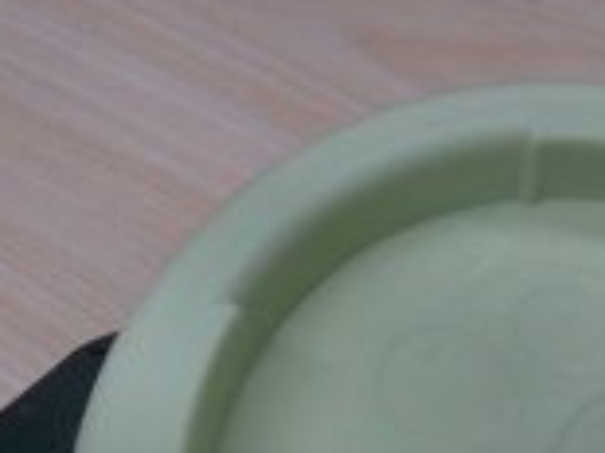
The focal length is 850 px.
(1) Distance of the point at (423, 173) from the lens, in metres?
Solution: 0.083
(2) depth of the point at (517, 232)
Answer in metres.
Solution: 0.083
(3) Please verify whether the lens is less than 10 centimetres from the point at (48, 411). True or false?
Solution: true
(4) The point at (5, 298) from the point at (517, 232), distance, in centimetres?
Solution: 11.6
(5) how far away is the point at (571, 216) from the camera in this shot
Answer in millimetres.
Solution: 83
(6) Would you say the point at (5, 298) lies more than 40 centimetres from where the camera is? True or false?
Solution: false
